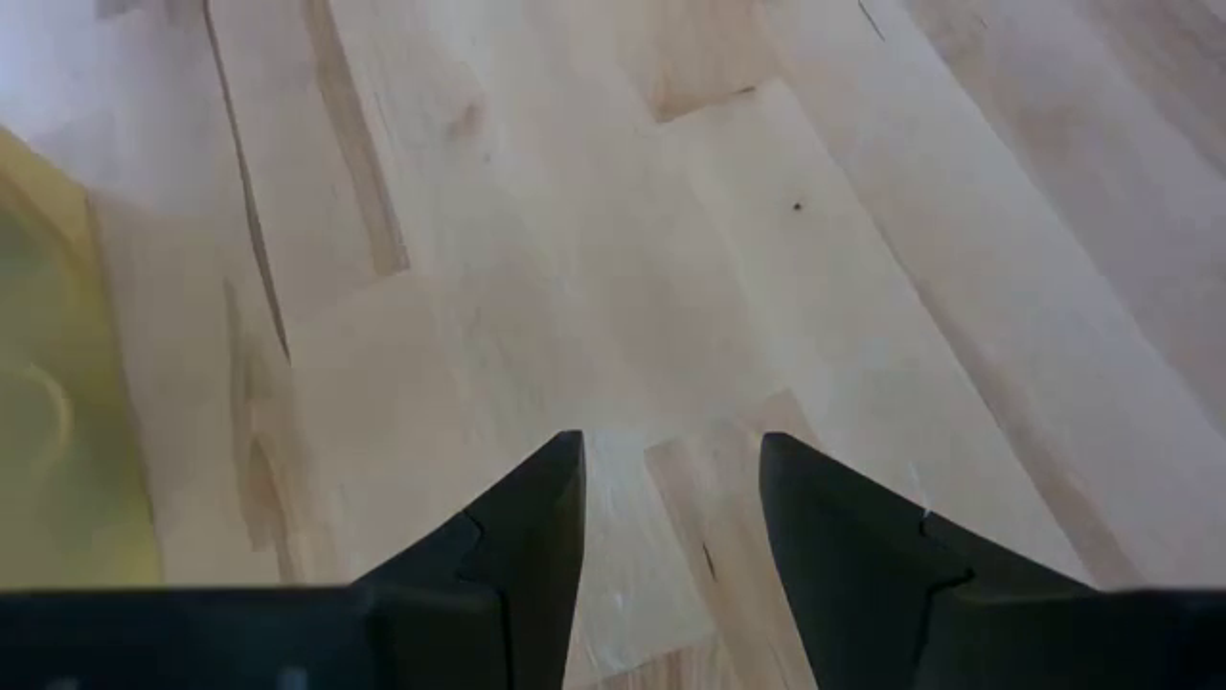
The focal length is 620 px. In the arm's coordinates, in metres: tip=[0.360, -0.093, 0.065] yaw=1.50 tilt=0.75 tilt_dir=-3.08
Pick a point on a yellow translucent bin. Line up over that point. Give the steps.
Yellow translucent bin: pixel (79, 543)
Going straight down, the gripper lands at: (683, 507)
Gap right in the image ≈ -0.148 m
Gap up in the image ≈ -0.010 m
Image right, in the arm's axes = (cos(yaw), sin(yaw)) = (cos(1.50), sin(1.50)) = (0.071, 0.997)
Image up, in the arm's axes = (-sin(yaw), cos(yaw)) = (-0.997, 0.071)
Move = gap right · image right + gap up · image up = -0.148 · (0.071, 0.997) + (-0.010) · (-0.997, 0.071) = (-0.001, -0.148) m
Target = tip + move = (0.360, -0.093) + (-0.001, -0.148) = (0.359, -0.241) m
Length of the move = √((-0.001)² + (-0.148)²) = 0.148 m
Lined up to begin with (within 0.02 m)? 0.148 ≥ 0.02, so no
